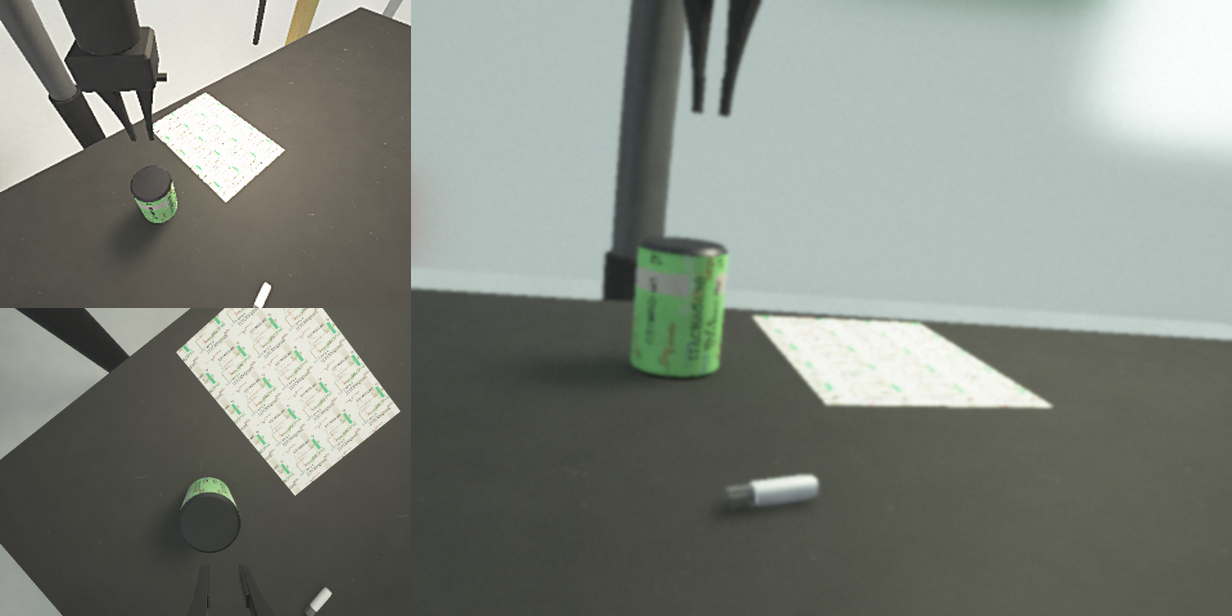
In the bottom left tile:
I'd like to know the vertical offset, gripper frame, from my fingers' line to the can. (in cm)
Up 0.1 centimeters.
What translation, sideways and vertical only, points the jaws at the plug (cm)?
Right 17.5 centimeters, down 17.8 centimeters.
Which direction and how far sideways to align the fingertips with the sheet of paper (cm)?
Right 11.7 centimeters.
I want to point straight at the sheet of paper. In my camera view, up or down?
Up.
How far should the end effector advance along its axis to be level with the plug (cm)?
20.9 centimeters.
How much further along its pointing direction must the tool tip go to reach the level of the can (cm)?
10.7 centimeters.
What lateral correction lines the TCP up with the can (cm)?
Left 0.9 centimeters.
